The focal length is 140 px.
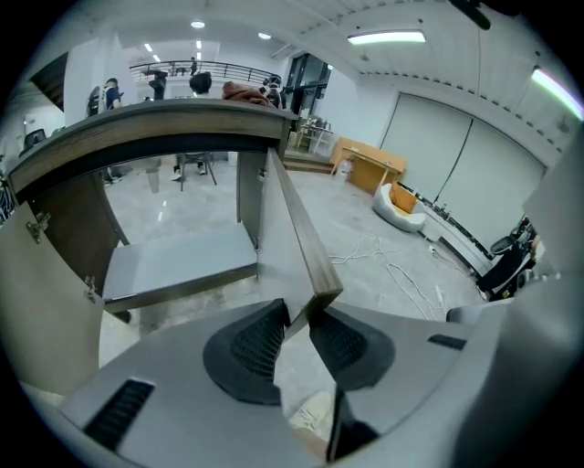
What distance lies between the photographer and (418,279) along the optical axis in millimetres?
1041

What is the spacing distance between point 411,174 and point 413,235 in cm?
157.2

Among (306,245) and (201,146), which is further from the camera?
(201,146)

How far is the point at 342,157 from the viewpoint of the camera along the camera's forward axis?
3058mm

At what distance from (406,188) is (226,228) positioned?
348.6 cm

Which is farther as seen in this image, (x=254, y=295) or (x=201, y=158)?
(x=201, y=158)

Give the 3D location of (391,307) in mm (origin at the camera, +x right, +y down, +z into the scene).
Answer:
(667, 521, 772)

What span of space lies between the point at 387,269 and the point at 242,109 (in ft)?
4.549

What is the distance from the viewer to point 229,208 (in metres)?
1.208

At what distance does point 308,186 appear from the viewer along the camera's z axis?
7.072 ft

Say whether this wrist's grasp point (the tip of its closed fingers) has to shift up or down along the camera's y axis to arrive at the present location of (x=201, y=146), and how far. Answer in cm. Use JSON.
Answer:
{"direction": "up", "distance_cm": 23.4}

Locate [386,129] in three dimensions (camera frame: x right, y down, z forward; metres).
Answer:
(2.177, -2.446, 2.456)

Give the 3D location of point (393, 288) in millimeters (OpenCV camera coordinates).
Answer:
(782, 442, 909)

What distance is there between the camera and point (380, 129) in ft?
8.340

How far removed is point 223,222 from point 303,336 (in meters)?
0.973

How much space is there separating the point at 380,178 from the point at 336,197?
1.484 metres

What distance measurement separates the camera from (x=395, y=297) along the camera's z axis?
842 mm

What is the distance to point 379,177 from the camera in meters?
2.648

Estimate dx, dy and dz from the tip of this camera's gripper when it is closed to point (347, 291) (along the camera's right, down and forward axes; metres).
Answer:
(0.333, 0.328, 0.715)

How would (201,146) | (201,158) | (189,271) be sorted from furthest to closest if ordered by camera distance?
(201,158)
(189,271)
(201,146)

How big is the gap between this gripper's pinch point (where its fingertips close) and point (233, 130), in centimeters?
32.9

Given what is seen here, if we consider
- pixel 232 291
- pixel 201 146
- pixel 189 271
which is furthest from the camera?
pixel 232 291

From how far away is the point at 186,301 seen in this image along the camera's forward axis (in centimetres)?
54.2

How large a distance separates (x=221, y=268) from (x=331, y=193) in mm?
2069

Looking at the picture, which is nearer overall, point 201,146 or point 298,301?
point 298,301

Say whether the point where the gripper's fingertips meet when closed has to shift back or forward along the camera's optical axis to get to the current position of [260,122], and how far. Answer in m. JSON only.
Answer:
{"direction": "forward", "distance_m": 0.145}

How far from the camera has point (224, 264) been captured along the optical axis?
541 millimetres
